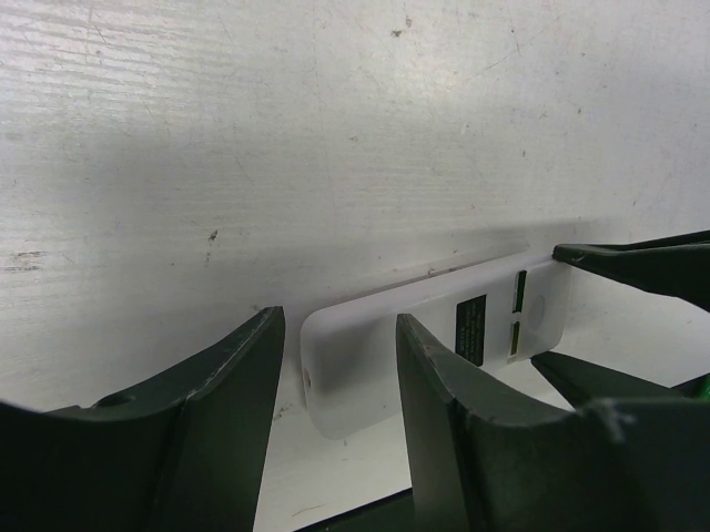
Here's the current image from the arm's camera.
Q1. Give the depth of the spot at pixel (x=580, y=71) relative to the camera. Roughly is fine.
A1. 8 in

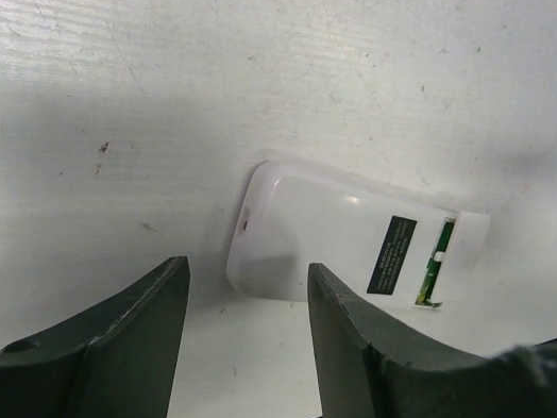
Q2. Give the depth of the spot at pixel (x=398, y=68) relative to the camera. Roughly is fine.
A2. 7 in

